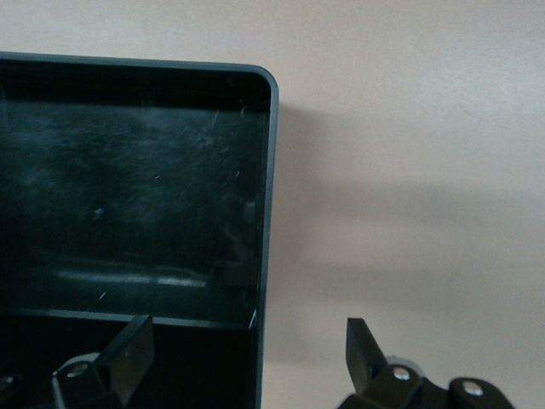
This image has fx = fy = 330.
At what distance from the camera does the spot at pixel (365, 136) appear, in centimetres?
27.5 centimetres.
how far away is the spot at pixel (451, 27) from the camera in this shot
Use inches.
9.9 inches.
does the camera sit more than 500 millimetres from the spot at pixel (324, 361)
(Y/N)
N.
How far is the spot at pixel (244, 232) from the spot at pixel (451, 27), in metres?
0.233 metres.
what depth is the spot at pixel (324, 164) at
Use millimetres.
281 millimetres.
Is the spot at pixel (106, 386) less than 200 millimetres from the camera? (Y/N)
Y.
